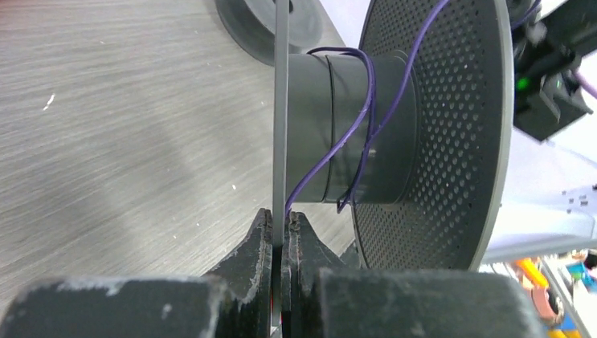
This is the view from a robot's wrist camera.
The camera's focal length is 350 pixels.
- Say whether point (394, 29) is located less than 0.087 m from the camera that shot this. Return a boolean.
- False
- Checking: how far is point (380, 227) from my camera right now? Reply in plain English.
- The depth is 0.191 m.
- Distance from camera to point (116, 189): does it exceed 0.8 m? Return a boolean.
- False
